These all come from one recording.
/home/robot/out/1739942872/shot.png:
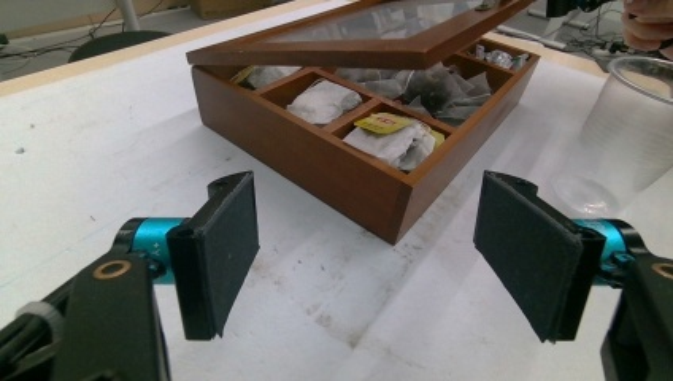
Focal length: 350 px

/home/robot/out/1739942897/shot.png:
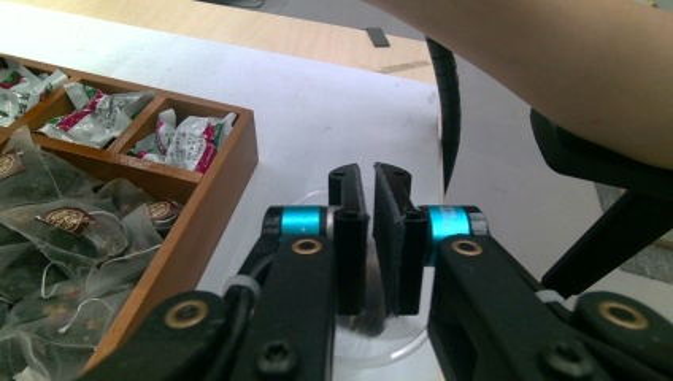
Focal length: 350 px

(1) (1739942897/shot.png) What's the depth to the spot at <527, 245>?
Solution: ~40.4 in
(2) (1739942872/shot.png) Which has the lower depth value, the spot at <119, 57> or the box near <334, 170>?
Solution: the box near <334, 170>
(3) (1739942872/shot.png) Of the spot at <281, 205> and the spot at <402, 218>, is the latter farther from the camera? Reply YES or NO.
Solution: NO
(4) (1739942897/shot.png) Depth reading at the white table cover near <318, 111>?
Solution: ~12.5 in
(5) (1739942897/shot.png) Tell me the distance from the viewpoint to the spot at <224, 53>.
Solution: ~14.3 in
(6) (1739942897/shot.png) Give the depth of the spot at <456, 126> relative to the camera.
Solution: ~12.3 in
